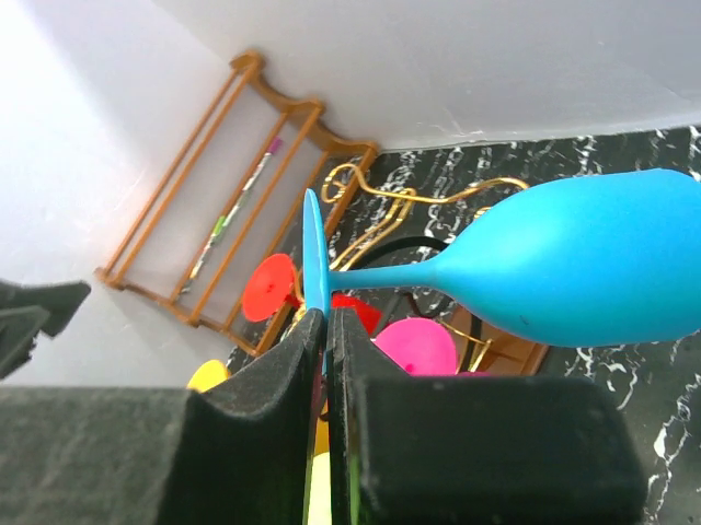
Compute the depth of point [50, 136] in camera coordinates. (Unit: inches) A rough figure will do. Close to 28 inches.
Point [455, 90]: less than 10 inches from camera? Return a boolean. False
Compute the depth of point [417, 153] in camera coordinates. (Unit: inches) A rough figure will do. About 32 inches.
